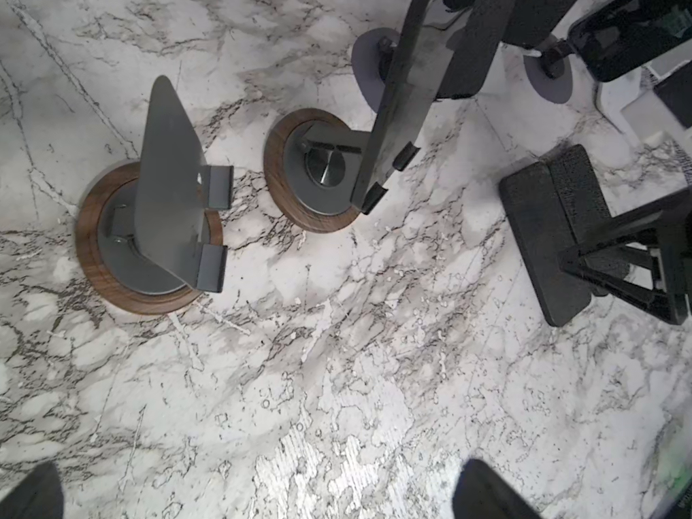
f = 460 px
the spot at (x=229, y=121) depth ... 0.321 m
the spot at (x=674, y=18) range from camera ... 0.463 m
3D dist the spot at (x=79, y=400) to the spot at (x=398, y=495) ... 0.242 m
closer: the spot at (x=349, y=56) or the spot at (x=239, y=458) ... the spot at (x=239, y=458)
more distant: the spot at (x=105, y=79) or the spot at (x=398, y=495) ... the spot at (x=398, y=495)
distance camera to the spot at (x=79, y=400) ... 0.246 m
